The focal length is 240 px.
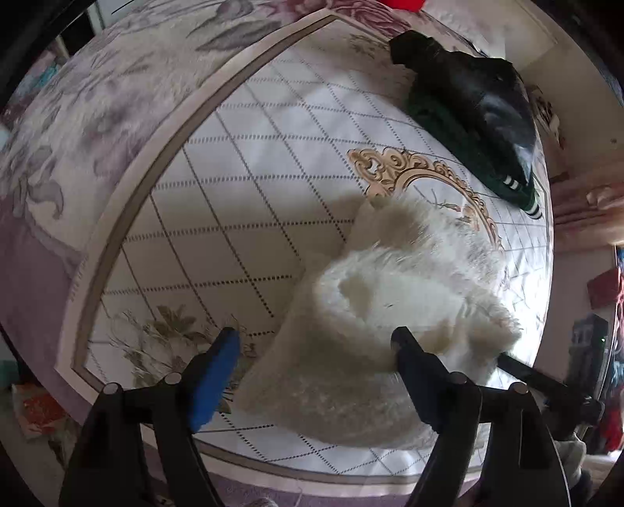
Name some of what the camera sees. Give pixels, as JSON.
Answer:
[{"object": "white fluffy garment", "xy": [394, 296]}]

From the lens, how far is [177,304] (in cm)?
20.7

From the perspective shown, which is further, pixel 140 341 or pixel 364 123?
pixel 364 123

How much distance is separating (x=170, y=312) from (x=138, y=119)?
24.4cm

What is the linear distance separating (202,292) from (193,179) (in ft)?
0.395

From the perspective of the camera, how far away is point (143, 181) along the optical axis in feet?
0.670

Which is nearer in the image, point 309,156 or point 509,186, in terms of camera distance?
point 309,156

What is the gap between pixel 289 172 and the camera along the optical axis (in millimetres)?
253

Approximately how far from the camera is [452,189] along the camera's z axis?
1.050 ft

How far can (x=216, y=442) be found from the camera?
192mm

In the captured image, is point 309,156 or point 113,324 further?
point 309,156

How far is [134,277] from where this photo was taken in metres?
0.196

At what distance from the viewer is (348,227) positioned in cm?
26.5

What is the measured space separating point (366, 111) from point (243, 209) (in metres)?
0.233

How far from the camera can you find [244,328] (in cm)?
22.4

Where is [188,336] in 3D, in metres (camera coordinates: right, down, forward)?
(-0.125, 0.071, 0.208)

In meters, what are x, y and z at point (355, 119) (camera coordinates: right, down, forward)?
(0.058, -0.206, 0.286)

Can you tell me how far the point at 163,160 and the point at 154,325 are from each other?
0.597 feet
